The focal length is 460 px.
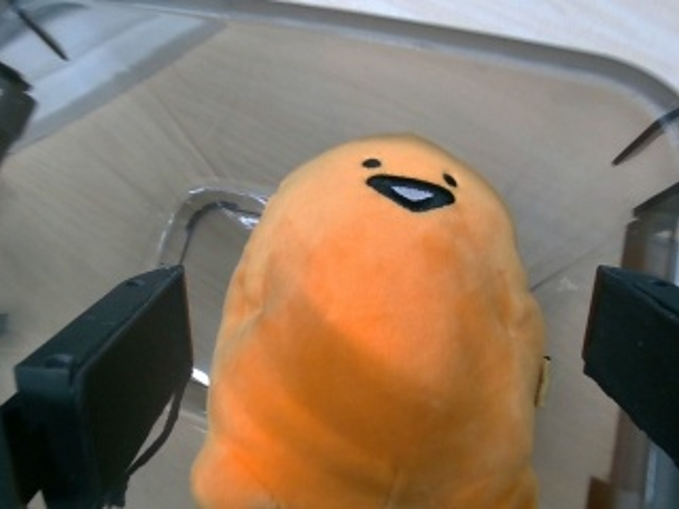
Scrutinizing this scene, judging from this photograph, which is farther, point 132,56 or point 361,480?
point 132,56

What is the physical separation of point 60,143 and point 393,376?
0.933 feet

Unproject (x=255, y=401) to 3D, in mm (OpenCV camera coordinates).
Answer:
(-24, 42, 132)

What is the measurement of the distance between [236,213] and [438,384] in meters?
0.181

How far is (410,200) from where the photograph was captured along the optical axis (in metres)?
0.136

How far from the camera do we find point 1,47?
0.537 feet

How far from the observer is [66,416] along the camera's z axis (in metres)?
0.062

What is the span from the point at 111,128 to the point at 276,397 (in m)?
0.244

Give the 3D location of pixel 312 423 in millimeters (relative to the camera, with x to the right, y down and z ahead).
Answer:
(-7, 46, 126)

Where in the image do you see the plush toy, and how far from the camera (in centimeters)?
[376,340], 12.1 centimeters

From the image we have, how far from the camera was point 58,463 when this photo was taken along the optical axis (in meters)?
0.063

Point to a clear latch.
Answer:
[200,213]

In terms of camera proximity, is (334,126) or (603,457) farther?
(334,126)

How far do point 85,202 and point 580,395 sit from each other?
0.980 ft

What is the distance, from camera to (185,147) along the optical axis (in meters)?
0.286

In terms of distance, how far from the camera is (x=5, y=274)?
27.8 centimetres

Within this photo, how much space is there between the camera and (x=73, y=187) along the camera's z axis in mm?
289

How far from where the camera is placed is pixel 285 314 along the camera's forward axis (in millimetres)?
131

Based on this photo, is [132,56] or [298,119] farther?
[132,56]
